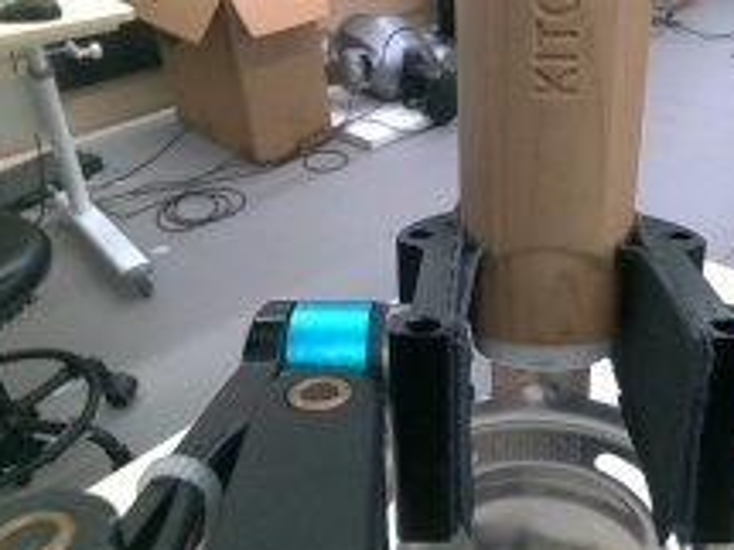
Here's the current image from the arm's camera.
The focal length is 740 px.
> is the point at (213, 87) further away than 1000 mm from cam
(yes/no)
Yes.
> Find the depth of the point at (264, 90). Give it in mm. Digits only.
2228
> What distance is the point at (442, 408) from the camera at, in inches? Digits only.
3.0
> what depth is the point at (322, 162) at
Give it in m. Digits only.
2.323
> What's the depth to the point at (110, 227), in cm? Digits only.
192.6
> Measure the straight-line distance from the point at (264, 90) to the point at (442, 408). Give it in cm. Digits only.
224.3
